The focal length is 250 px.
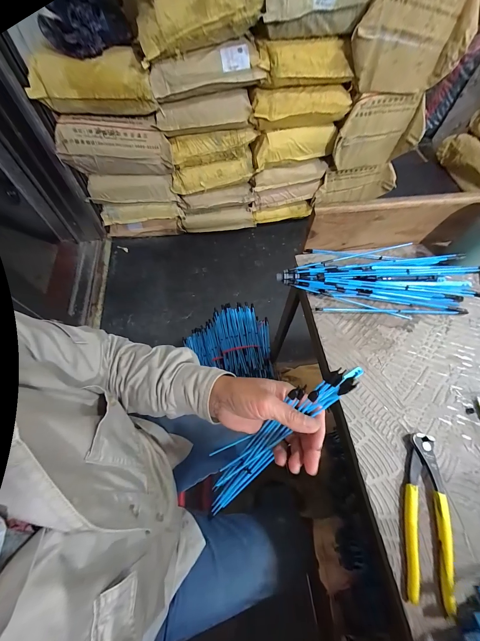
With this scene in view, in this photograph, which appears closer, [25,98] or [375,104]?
[25,98]

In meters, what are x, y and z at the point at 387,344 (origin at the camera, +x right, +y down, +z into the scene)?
(0.235, 0.038, 0.402)

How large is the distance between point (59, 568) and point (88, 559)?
33 mm

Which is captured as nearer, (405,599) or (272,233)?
(405,599)

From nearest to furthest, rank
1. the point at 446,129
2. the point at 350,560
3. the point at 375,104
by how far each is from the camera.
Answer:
the point at 350,560 → the point at 375,104 → the point at 446,129

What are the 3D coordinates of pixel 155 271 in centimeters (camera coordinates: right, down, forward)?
(-48.2, -27.8, 143.5)

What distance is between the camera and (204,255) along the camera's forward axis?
145.5 centimetres

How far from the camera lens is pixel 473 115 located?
1.54 meters

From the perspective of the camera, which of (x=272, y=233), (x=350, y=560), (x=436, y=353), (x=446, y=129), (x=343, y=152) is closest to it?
(x=436, y=353)

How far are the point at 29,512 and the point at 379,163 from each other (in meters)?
1.71

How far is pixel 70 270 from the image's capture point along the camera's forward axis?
4.614 feet

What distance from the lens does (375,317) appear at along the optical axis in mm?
421

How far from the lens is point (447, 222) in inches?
17.91

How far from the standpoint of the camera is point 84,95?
0.90m

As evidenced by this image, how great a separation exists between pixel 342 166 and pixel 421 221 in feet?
3.49

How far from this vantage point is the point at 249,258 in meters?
1.42

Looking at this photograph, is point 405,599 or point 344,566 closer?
point 405,599

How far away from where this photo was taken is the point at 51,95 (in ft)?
2.88

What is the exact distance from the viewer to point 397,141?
1222mm

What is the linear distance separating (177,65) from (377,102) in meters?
0.82

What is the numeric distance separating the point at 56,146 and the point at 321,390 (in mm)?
1351

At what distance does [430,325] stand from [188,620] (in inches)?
23.51

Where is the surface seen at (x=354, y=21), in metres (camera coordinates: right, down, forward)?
(0.391, -1.022, 0.867)
